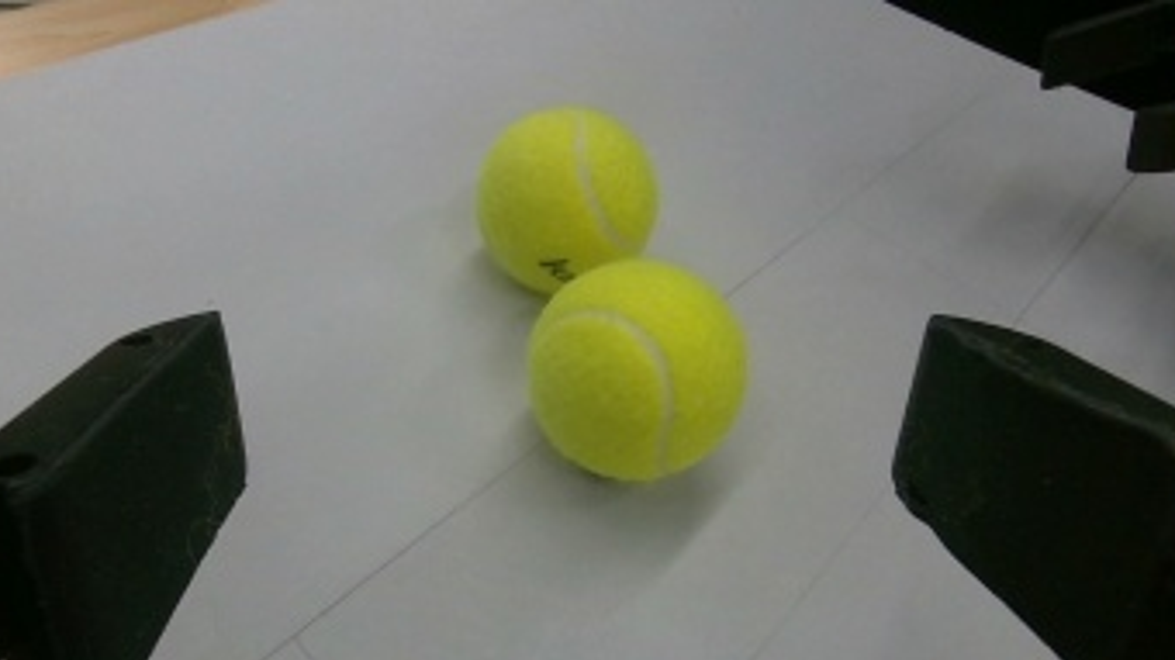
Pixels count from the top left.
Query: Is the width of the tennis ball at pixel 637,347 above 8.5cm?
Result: No
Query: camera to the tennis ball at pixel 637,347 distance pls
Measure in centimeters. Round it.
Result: 20cm or so.
